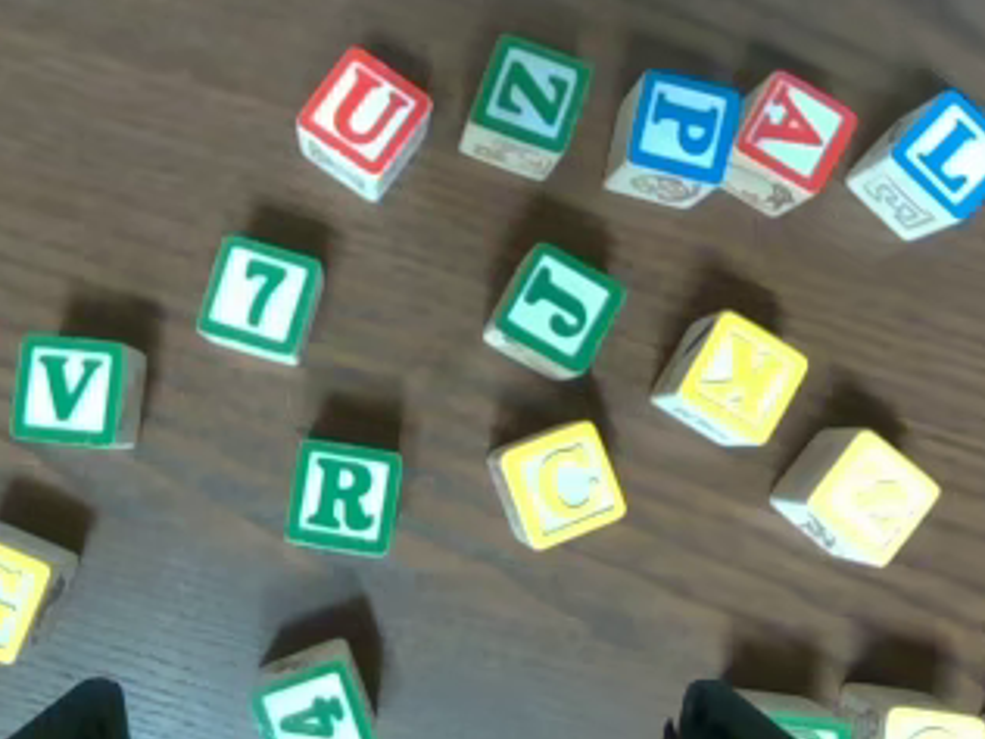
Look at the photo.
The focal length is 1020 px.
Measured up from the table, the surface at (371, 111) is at 3 cm.
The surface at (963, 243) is 0 cm above the table.
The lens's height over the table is 32 cm.
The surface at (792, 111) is 3 cm above the table.
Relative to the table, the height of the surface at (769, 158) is 3 cm.
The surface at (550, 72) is 3 cm above the table.
